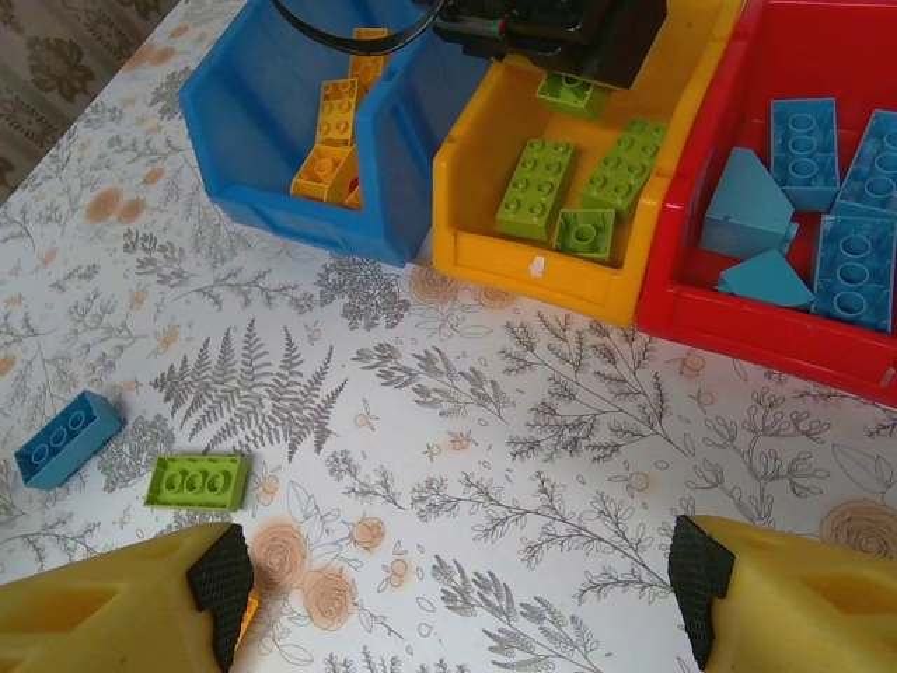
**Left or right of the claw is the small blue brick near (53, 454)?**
left

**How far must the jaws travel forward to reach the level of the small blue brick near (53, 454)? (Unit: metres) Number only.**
0.23

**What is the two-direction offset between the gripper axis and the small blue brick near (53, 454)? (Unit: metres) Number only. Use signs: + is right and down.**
(-0.27, 0.16)

